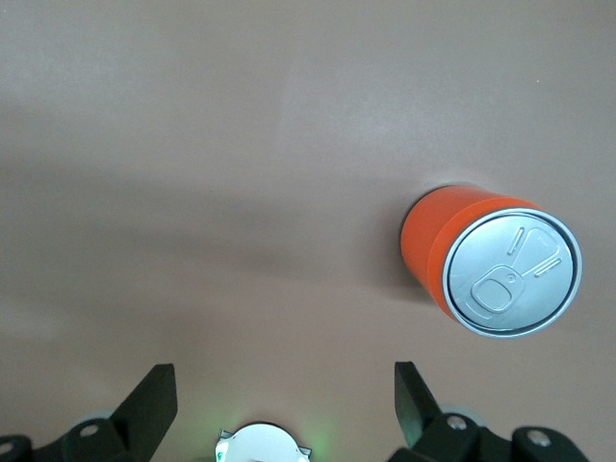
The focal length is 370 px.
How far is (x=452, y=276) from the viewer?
0.455 meters

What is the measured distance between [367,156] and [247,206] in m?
0.222

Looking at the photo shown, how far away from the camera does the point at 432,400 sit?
120 mm

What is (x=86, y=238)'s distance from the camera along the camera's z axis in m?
0.677

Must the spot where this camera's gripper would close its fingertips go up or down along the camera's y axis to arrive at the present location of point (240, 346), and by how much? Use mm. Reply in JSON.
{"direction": "down", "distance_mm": 157}

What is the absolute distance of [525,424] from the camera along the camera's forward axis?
724 millimetres

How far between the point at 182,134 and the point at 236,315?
338 mm

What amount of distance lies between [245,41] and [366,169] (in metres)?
0.284

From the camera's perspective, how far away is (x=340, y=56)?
594mm

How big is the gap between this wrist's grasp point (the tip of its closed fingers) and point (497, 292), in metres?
0.377

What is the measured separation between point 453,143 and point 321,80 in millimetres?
241

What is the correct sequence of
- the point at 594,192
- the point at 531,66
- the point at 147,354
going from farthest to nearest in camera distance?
the point at 147,354 → the point at 594,192 → the point at 531,66

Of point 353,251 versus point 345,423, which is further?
point 345,423

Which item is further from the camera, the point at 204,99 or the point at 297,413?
the point at 297,413

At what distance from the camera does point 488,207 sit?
1.478ft

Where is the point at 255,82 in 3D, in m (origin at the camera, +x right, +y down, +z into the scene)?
(-0.090, -0.246, 0.607)

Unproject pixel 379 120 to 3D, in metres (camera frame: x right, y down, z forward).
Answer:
(0.114, -0.184, 0.613)

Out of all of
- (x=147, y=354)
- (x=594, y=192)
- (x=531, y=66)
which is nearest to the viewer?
(x=531, y=66)

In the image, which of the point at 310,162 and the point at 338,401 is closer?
the point at 310,162

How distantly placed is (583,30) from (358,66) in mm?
350

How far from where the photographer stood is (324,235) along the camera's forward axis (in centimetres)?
65.8

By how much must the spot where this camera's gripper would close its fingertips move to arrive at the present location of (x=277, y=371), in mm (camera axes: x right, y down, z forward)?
(-52, 209, 557)

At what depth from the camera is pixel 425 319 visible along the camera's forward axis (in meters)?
0.685

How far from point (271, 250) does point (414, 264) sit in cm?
24.9

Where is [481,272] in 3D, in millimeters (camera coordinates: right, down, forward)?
(208, 49, 451)

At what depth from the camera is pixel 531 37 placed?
57.7 centimetres

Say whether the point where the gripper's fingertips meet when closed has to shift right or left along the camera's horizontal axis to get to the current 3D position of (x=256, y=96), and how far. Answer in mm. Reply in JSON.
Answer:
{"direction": "left", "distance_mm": 78}
